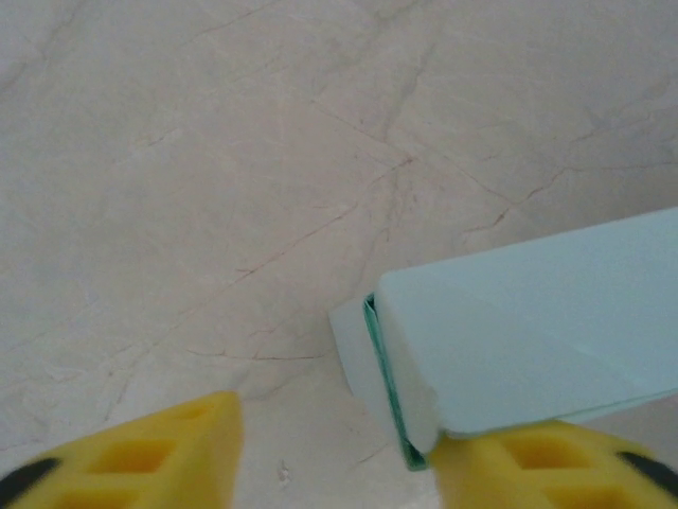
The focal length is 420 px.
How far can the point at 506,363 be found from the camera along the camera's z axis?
8.4 cm

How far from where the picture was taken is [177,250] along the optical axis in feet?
0.640

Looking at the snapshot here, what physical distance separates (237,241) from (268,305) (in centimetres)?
3.4

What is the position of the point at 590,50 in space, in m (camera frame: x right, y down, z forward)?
(0.144, -0.115, 0.230)

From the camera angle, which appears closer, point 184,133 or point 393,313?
point 393,313

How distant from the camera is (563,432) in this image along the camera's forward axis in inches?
2.74

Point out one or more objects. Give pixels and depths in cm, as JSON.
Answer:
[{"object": "paper box", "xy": [540, 329], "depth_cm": 8.9}]

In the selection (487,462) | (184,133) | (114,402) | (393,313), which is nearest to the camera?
(487,462)

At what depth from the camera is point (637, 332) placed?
0.283ft

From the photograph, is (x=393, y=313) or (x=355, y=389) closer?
(x=393, y=313)

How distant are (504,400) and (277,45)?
8.08 inches

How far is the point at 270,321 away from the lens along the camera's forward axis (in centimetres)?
19.2

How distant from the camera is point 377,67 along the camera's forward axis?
8.62 inches

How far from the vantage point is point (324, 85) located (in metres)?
0.215

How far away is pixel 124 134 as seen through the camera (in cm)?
20.3

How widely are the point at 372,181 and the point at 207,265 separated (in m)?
0.090

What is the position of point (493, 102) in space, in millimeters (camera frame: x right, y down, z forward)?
(85, -82, 220)

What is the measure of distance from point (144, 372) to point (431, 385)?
0.483 ft
